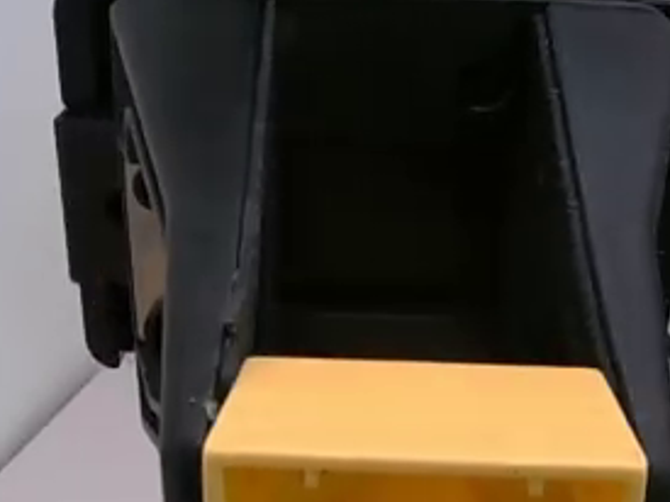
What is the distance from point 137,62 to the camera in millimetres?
115

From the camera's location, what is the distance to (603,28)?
125 mm

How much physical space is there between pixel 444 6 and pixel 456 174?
25 mm

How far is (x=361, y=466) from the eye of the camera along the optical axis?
6.5 centimetres

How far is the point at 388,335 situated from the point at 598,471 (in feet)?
0.28

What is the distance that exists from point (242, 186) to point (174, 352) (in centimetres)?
2.2

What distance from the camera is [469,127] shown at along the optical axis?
0.461 feet

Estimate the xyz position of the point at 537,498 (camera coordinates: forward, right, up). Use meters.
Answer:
(0.069, 0.015, -0.018)

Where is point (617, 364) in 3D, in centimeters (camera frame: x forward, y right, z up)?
(8.2, 2.5, -1.0)

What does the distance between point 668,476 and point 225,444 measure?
0.118 feet

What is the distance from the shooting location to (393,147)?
0.467 ft

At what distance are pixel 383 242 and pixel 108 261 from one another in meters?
0.04

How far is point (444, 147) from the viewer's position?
0.466 feet

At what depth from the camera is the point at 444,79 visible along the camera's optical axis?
0.451ft

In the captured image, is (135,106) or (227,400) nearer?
(227,400)

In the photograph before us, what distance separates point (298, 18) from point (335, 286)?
0.135 ft

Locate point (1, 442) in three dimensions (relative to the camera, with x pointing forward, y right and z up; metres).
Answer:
(0.806, -0.278, -0.161)

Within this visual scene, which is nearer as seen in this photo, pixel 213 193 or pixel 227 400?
pixel 227 400

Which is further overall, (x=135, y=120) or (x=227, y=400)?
(x=135, y=120)

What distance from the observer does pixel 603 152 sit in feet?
0.35

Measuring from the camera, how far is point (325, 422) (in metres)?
0.07
